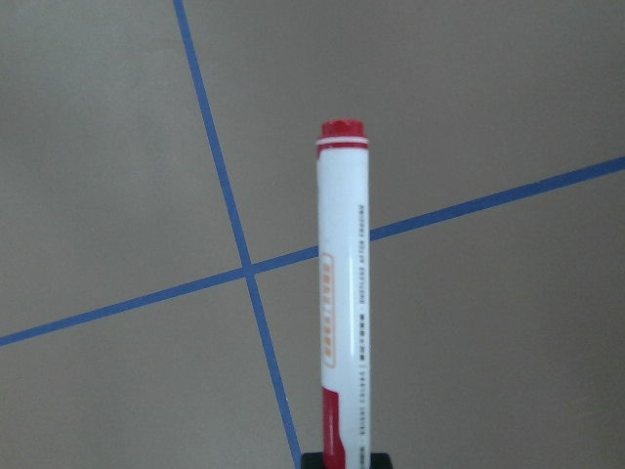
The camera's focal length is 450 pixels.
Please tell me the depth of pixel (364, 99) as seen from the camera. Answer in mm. 412 mm
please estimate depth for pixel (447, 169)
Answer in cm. 39.2 cm
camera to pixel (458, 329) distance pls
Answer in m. 0.393 m
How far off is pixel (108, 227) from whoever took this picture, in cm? 49.7 cm
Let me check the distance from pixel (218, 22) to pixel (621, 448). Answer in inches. 20.5 in
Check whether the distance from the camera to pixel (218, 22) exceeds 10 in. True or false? True
